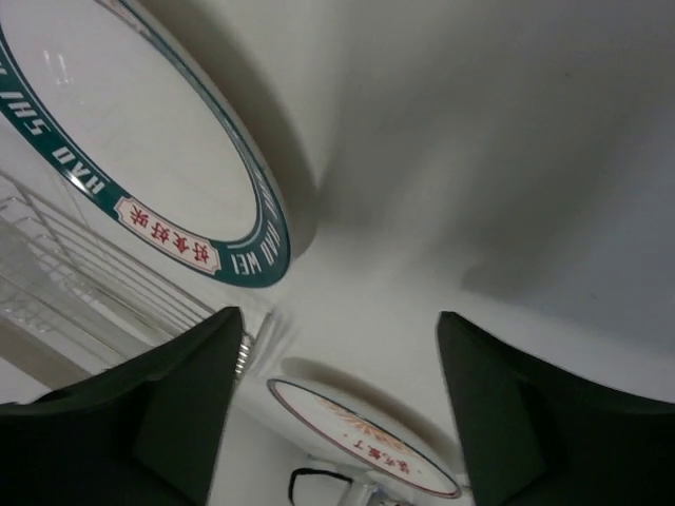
1. Depth estimate for point [422, 173], please. (in millimetres) Tell me briefly.
126 millimeters, roughly.
2. camera to point [585, 162] distance pls
(in millimetres) Tell me briefly.
98 millimeters from the camera.
3. Is point [625, 186] more than 67 millimeters from where the picture was taken? Answer yes or no.
yes
4. Estimate how far point [23, 22] lies from point [625, 186] in the physical scene. (in millimetres) Tell me briefly.
Looks like 226 millimeters.
5. Please identify which of point [284, 410] and point [458, 101] is nearest the camera. Tell me briefly.
Should be point [458, 101].
6. what is distance of point [23, 22] to the camera
(in millimetres) Tell me briefly.
It's 169 millimeters away.
7. Where along the depth axis is point [201, 343], counting from the camera? (in millimetres) Tell me briefly.
Estimated at 107 millimeters.
